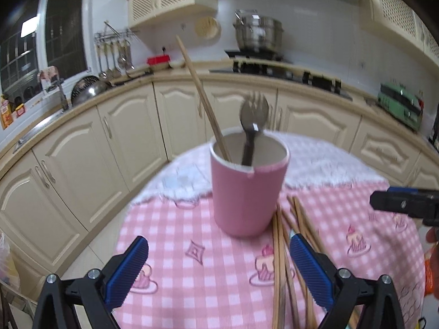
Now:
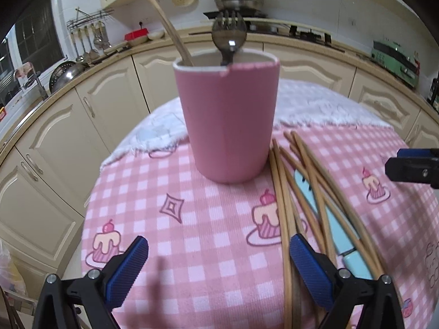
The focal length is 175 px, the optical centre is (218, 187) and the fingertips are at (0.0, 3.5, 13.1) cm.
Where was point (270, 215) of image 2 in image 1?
[268, 264]
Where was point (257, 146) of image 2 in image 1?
[265, 215]
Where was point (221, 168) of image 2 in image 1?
[236, 227]
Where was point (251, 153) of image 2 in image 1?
[259, 219]
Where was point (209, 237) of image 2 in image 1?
[222, 277]
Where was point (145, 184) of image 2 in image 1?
[173, 229]
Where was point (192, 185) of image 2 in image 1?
[211, 236]
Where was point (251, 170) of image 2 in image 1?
[258, 229]
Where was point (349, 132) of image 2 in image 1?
[343, 192]
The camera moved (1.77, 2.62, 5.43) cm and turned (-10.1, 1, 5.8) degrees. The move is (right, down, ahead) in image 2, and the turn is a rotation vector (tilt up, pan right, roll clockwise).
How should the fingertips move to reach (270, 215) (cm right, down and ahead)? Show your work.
Match in image 1: (268, 264)
Lens distortion: too large to triangulate
Depth ~ 14.6 cm
Right of the camera ~ 4.5 cm
Down from the camera ~ 2.4 cm
Offset = (right, down, depth) - fingertips = (4.5, 2.4, 14.6) - (0.0, 3.5, 13.1) = (4.5, -1.1, 1.5) cm
Between the fingers? no
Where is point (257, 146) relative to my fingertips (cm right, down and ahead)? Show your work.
Match in image 1: (265, 215)
Lens distortion: too large to triangulate
Depth ~ 13.9 cm
Right of the camera ~ 3.2 cm
Down from the camera ~ -3.4 cm
Offset = (right, down, depth) - fingertips = (3.2, -3.4, 13.9) - (0.0, 3.5, 13.1) = (3.2, -6.9, 0.8) cm
Between the fingers? no
